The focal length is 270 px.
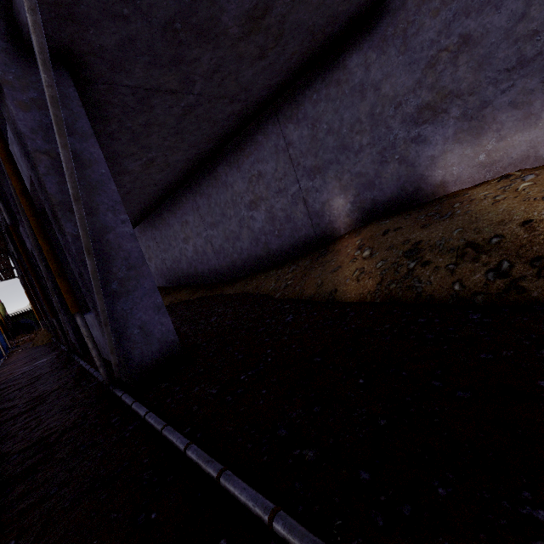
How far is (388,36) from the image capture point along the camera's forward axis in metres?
3.81

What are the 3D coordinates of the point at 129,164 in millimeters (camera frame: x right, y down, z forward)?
(-3073, -2321, 5871)

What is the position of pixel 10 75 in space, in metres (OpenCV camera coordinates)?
(-2.46, -1.86, 2.56)

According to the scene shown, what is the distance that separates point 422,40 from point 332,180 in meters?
2.18

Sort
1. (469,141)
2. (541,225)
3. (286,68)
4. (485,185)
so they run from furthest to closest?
(286,68), (469,141), (485,185), (541,225)

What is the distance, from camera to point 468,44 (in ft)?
10.8

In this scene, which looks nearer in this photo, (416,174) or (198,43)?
(198,43)

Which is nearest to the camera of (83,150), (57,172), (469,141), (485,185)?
(57,172)

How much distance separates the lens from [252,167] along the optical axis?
6.35 metres

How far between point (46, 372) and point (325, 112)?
7202 mm

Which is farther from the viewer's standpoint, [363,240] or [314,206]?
[314,206]

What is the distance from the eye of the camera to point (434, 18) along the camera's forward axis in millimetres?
3420

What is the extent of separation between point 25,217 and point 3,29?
221cm

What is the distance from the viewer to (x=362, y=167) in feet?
15.2

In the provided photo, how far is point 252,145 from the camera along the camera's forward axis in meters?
6.16

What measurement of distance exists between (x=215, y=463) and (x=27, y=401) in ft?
13.8

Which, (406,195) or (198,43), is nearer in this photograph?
(198,43)

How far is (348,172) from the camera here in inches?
190

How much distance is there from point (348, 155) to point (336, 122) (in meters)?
0.60

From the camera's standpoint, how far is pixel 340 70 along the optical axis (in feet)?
14.3

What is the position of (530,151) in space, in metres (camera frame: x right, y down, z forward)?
(3.07, -1.43, 3.23)

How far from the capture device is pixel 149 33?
2922 millimetres

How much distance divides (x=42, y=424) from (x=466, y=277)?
436 cm
